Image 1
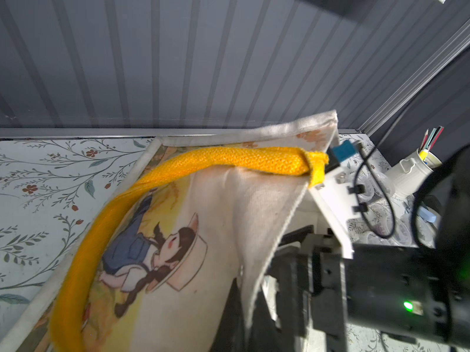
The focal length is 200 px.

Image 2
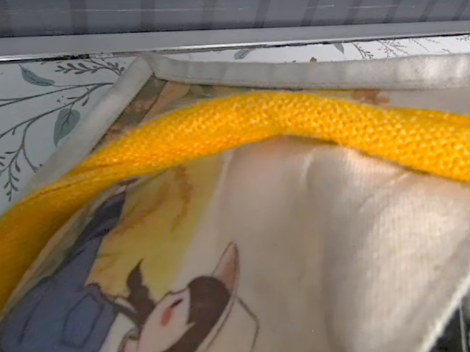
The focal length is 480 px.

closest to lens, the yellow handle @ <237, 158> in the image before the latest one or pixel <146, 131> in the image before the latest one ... The yellow handle @ <237, 158> in the image before the latest one.
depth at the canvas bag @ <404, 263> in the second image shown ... 9.1 cm.
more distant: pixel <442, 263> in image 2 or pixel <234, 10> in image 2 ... Pixel <234, 10> in image 2.
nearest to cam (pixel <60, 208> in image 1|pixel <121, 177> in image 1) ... Pixel <60, 208> in image 1.
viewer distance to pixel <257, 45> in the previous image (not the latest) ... 37.6 cm.
